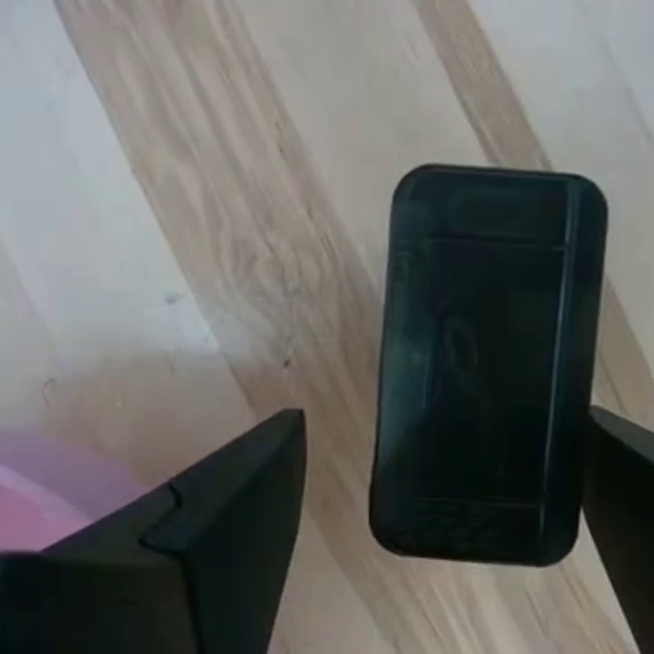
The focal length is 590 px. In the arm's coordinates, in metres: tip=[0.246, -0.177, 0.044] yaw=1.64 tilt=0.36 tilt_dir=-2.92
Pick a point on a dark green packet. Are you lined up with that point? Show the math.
Dark green packet: at (485, 366)
Where the gripper would land: (448, 435)
Offset right in the picture: about 0.005 m
Offset up in the picture: about 0.014 m
Picture right, in the arm's axes = (cos(yaw), sin(yaw)) = (cos(1.64), sin(1.64)) = (-0.069, 0.998)
Picture up, in the arm's axes = (-sin(yaw), cos(yaw)) = (-0.998, -0.069)
Move = offset right * picture right + offset up * picture up = 0.005 * (-0.069, 0.998) + 0.014 * (-0.998, -0.069) = (-0.014, 0.004) m
Target = tip + move = (0.246, -0.177) + (-0.014, 0.004) = (0.232, -0.173) m
Length of the move = sqrt((-0.014)^2 + 0.004^2) = 0.015 m
Lined up (within 0.02 m)? 0.015 < 0.02, so yes
